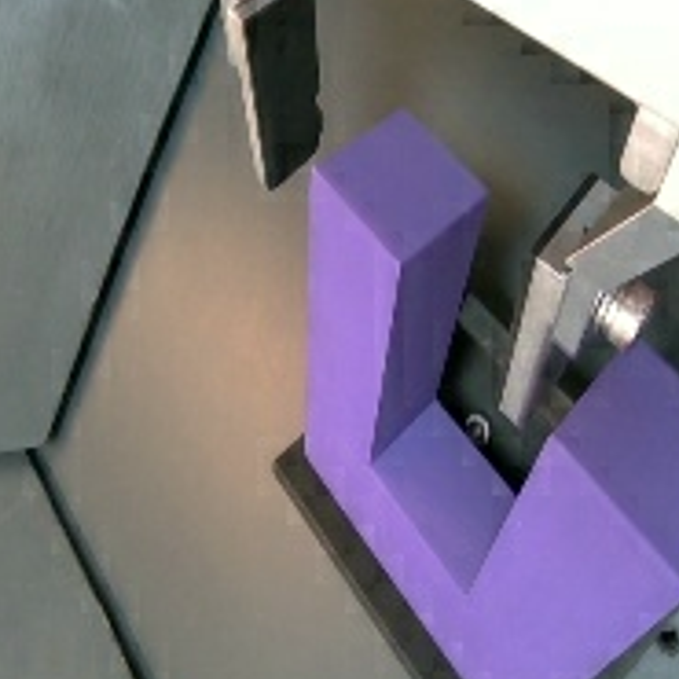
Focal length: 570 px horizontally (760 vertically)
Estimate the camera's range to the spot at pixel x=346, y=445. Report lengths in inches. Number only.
7.0
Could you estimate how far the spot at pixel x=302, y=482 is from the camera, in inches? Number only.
8.1
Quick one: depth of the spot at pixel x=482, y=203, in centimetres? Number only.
13.5
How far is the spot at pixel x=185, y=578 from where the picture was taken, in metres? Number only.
0.287
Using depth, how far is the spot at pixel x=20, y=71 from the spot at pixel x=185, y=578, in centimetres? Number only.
19.9
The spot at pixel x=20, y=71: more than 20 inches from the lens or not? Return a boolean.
False
